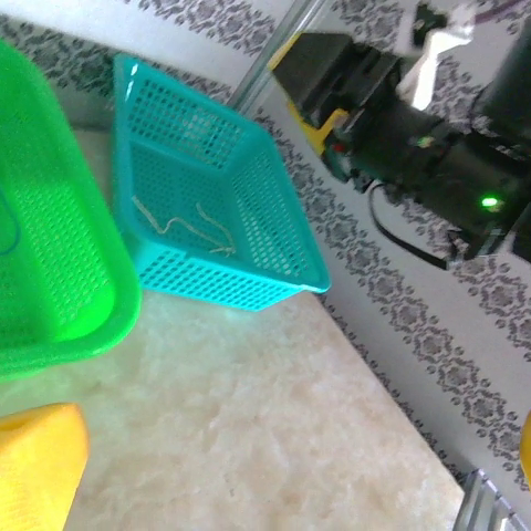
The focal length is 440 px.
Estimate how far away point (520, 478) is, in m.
0.642
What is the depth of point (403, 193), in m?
0.295
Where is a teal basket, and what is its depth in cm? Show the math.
Location: (212, 224)
Edge pixels: (148, 65), (247, 309)
Size in pixels = sqrt((247 - 148)^2 + (309 - 65)^2) = 263 px
Physical size ≈ 36.1 cm
Distance from the camera = focal length * physical size / size in pixels = 440 * 36.1 / 263 = 60.4 cm
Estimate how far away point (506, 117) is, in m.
0.249
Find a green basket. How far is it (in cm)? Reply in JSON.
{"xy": [48, 288], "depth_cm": 38.4}
